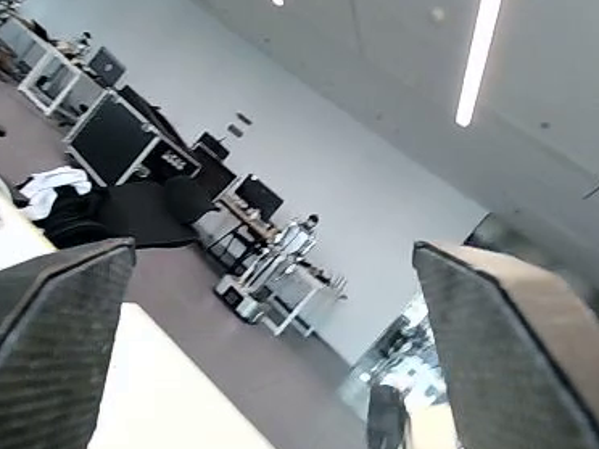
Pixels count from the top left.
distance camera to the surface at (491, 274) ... 73 mm
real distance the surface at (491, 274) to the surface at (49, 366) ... 64 mm
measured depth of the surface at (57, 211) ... 1441 mm
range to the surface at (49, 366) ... 66 mm
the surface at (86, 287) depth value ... 78 mm
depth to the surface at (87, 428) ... 80 mm
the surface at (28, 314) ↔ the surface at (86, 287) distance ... 16 mm
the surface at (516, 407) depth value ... 65 mm
